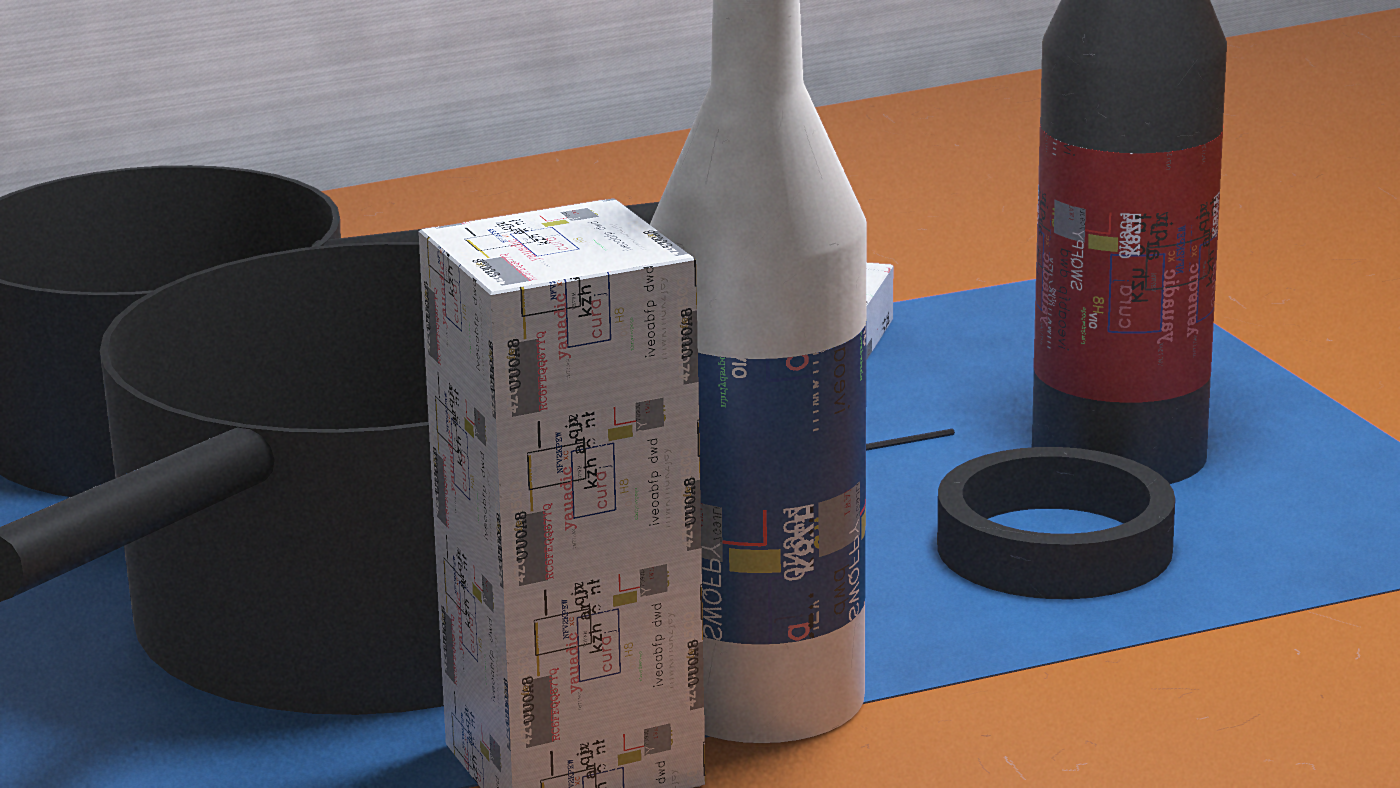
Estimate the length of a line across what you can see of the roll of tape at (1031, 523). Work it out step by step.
Real size: about 9.4 cm
Opposite edges: (937, 523), (1173, 523)
Apparent size = 1173 - 937 = 236 px
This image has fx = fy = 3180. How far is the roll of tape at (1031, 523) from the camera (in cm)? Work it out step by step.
Distance = focal length * real size / apparent size = 3180 * 9.4 / 236 = 126.7 cm
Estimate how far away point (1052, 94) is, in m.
1.308
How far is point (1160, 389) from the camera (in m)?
1.335
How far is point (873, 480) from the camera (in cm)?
136.4
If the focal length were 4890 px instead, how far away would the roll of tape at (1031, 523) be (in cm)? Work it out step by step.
Distance = focal length * real size / apparent size = 4890 * 9.4 / 236 = 194.8 cm
